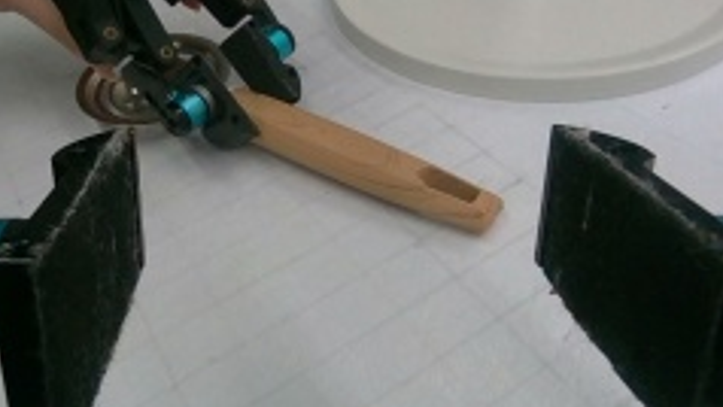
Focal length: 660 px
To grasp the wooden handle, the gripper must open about 1.9 centimetres.
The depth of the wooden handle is 25.5 centimetres.
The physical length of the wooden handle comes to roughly 10.1 centimetres.
